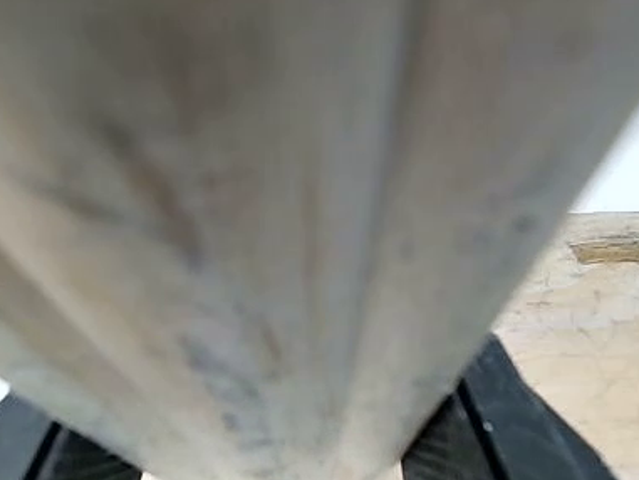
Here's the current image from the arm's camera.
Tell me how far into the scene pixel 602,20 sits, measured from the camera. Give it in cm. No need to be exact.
4 cm.
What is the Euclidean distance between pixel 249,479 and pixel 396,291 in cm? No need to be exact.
4 cm.
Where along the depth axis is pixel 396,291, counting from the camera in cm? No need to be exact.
5 cm.
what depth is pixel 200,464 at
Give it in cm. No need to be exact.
7 cm.
